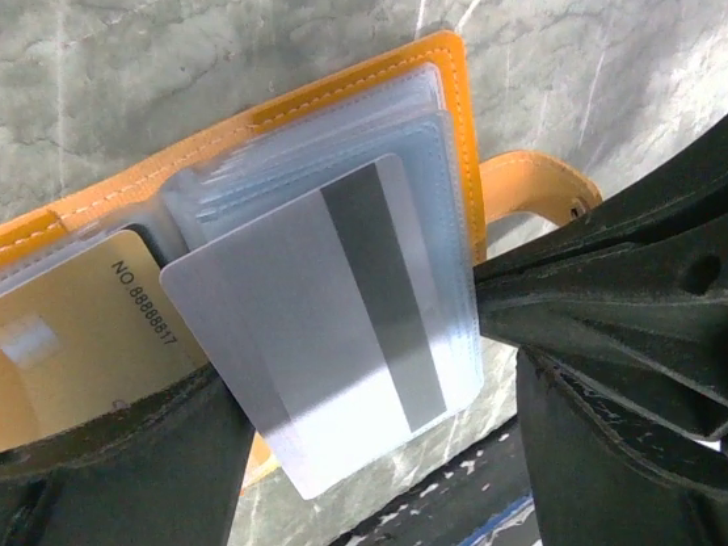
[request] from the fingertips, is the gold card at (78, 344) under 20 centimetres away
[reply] Yes
